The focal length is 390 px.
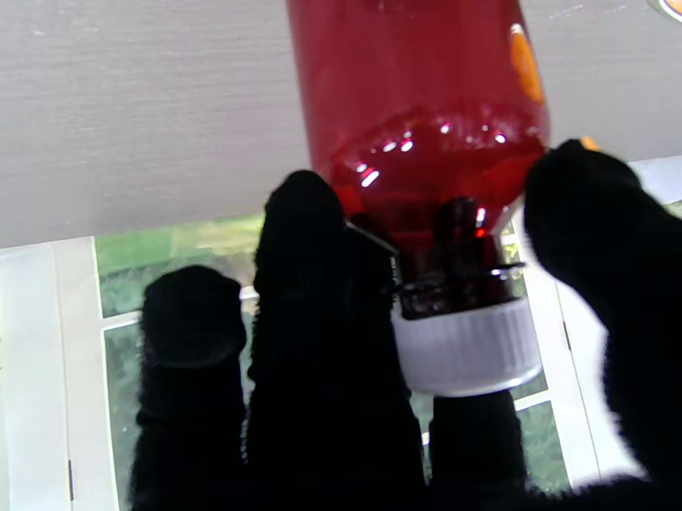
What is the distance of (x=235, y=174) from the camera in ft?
1.031

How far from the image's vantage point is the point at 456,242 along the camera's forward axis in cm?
8.4

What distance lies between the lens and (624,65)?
0.245 metres

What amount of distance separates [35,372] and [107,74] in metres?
0.376

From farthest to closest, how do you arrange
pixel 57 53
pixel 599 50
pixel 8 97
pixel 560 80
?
pixel 560 80 → pixel 599 50 → pixel 8 97 → pixel 57 53

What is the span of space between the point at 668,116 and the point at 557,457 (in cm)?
41.2

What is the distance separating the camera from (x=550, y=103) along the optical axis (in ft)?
0.933

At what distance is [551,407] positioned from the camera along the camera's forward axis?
1.598ft

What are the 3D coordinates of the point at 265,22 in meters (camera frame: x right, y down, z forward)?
(-0.031, -0.097, 0.160)

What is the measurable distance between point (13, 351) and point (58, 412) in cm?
8.1

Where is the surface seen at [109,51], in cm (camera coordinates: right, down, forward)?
(-9.5, -8.4, 16.0)

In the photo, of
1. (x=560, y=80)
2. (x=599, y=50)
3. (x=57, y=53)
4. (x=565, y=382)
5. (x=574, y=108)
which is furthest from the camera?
(x=565, y=382)

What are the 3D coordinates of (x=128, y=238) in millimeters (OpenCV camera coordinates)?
(-232, -19, 429)

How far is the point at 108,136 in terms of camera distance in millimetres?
225

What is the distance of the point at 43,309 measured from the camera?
0.420 meters

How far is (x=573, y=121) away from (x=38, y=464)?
0.605 meters

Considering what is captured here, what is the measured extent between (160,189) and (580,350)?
0.529 m

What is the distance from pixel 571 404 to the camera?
0.494 m

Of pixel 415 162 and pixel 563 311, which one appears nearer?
pixel 415 162

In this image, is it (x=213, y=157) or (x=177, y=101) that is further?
(x=213, y=157)

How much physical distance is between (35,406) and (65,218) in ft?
0.689

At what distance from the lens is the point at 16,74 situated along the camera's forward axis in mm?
164

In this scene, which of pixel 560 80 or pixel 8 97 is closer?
pixel 8 97
